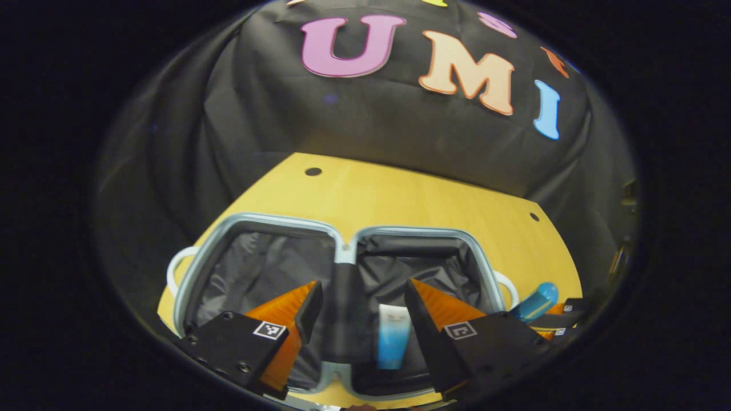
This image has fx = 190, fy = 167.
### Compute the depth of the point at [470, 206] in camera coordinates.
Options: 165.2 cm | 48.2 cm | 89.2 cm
48.2 cm

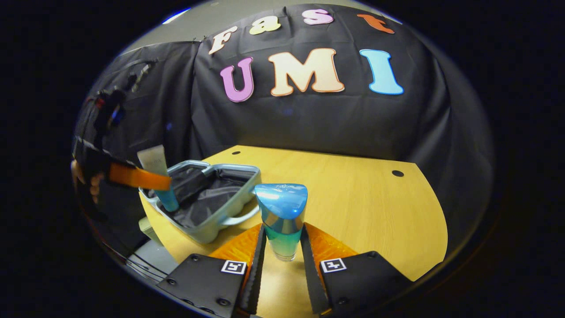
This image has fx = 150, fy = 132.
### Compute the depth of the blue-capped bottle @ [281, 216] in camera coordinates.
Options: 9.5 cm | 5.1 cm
9.5 cm

